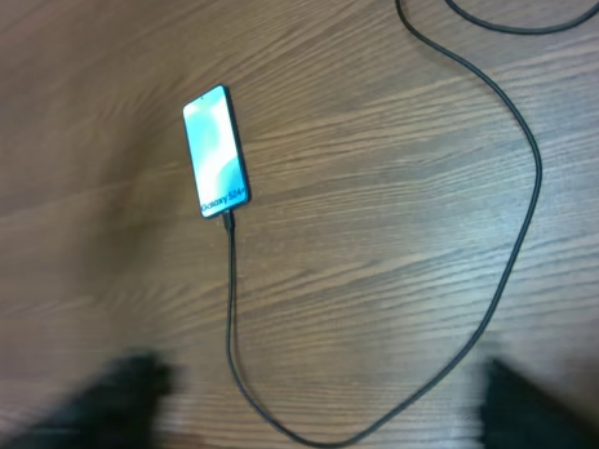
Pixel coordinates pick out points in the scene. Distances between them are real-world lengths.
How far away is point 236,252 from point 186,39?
307 mm

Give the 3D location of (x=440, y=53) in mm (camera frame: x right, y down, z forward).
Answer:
(137, -165, 394)

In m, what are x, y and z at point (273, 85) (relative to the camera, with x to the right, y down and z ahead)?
(-0.031, -0.164, 0.497)

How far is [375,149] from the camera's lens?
424mm

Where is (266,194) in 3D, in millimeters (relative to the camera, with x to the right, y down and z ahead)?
(-37, -35, 490)

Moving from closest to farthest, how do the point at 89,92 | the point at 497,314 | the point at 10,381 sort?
the point at 497,314
the point at 89,92
the point at 10,381

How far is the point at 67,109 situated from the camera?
0.715 m

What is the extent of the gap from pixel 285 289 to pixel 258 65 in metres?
0.271

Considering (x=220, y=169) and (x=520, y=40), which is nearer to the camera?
(x=520, y=40)

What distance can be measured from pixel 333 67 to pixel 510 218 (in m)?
0.244

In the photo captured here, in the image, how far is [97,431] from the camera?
0.066 metres

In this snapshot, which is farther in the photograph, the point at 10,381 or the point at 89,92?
the point at 10,381

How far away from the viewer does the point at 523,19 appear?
14.10 inches

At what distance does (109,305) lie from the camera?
623 millimetres

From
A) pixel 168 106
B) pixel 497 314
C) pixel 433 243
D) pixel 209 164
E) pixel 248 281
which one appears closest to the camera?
pixel 497 314

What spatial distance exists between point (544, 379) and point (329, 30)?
40.4cm

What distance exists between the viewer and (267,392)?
1.542ft

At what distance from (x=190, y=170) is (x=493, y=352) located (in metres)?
0.413

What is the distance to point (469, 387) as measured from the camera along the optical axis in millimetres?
360

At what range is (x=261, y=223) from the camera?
0.490 meters

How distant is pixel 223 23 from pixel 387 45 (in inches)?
9.34

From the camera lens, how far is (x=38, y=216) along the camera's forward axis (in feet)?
2.416

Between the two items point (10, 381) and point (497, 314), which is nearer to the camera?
point (497, 314)
